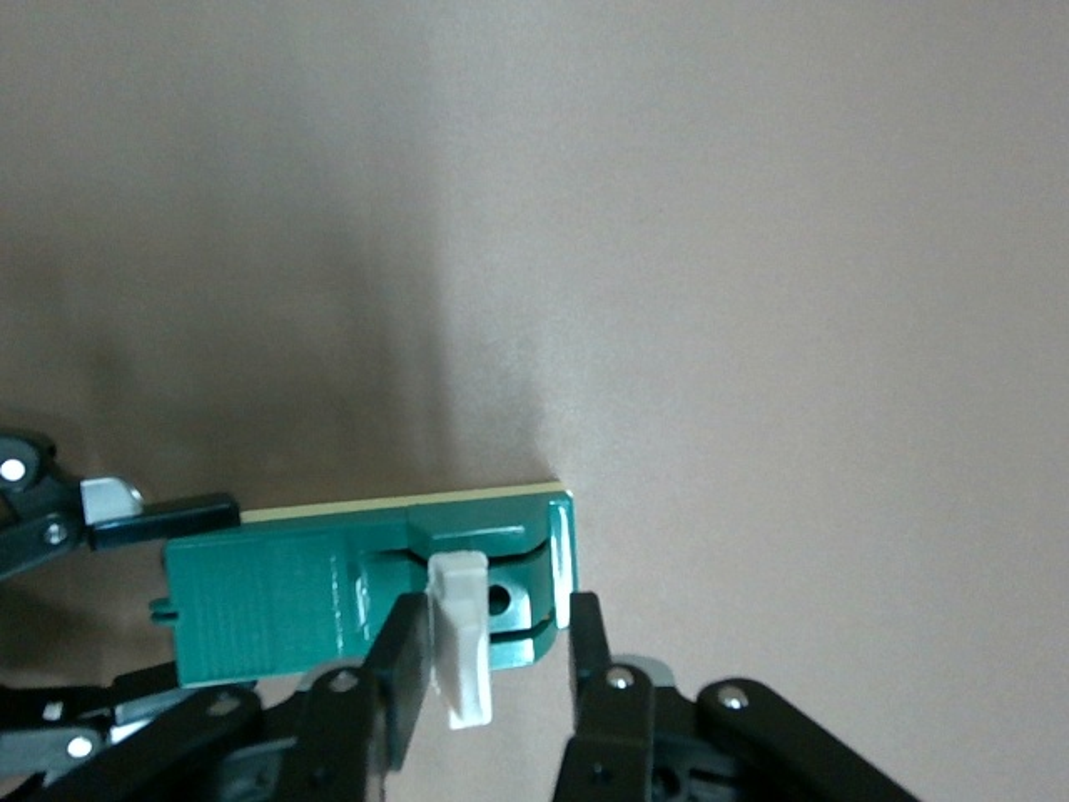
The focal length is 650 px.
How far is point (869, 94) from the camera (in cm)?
23.9
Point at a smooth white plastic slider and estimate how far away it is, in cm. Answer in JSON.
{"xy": [458, 583], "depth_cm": 15.9}
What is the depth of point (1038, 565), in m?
0.266
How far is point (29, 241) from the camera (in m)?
0.194
